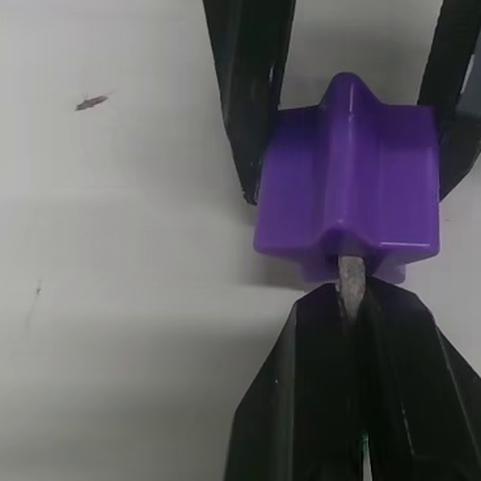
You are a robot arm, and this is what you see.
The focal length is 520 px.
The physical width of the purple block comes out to 0.03 meters.
